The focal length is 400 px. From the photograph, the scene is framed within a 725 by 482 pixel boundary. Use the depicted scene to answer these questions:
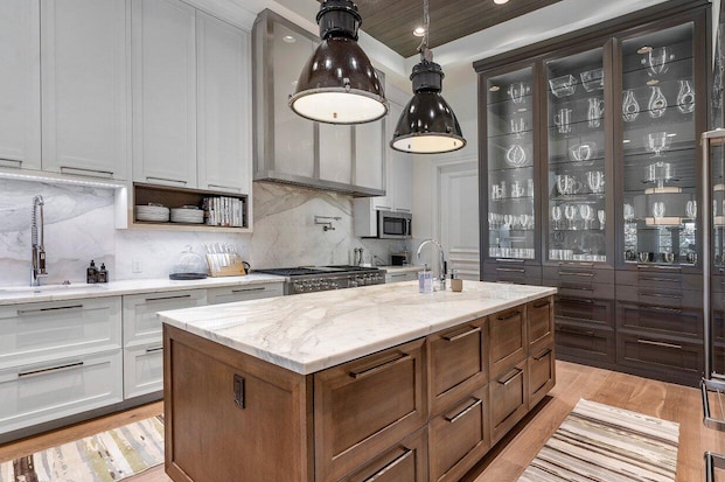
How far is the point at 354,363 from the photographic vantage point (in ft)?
4.42

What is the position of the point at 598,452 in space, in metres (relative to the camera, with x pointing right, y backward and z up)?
(1.36, -2.28, -1.22)

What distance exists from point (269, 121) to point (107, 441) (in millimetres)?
2821

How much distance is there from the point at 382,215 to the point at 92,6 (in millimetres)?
3533

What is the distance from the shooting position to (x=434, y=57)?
4964mm

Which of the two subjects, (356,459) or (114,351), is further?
(114,351)

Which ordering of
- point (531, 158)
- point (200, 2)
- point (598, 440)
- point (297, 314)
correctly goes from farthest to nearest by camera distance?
point (531, 158)
point (200, 2)
point (598, 440)
point (297, 314)

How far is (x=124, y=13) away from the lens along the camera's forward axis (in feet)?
9.94

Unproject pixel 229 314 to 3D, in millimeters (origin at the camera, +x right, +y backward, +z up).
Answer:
(-619, -1858, -342)

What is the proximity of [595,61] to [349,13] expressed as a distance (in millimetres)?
3162

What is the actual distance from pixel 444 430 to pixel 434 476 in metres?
0.19

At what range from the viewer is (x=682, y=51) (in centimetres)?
348

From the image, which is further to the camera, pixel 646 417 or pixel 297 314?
pixel 646 417

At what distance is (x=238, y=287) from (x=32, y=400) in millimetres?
1458

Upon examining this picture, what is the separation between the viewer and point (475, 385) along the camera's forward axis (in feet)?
6.50

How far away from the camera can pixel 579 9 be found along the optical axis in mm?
3867

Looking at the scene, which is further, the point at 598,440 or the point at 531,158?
the point at 531,158

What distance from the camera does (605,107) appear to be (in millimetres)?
3737

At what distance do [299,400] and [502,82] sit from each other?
436cm

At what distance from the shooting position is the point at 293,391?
4.01 feet

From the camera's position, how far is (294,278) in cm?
371

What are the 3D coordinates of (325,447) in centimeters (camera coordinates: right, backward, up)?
(-12, -125, -64)

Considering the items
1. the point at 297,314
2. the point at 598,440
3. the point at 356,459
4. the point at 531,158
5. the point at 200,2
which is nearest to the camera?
the point at 356,459
